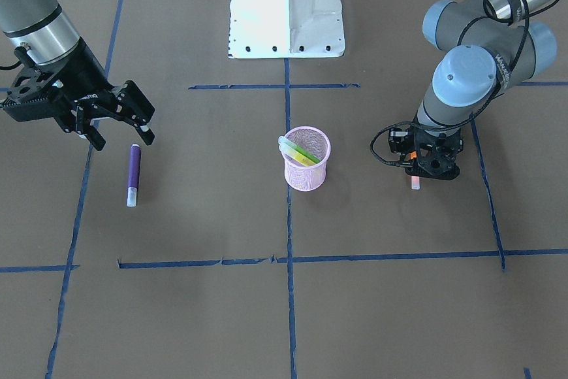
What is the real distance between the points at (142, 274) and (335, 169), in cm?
41.5
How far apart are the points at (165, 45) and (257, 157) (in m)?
0.364
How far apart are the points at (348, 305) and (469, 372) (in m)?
0.233
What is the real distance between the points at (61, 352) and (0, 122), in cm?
50.5
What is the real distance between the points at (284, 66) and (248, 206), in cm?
34.9
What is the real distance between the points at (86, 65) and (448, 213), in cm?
66.5
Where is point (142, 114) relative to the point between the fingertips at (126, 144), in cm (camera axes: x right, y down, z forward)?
5.3, -3.4, -7.0
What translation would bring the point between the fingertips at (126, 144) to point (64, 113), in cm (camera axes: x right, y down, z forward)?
-7.4, -4.0, -4.5
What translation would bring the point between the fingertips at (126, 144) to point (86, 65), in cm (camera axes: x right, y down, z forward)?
0.1, -8.7, -12.5
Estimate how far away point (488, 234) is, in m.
0.875
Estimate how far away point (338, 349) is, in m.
0.775
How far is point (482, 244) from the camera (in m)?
0.865
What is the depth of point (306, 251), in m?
0.841
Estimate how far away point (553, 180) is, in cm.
92.8
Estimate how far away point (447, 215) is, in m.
0.888
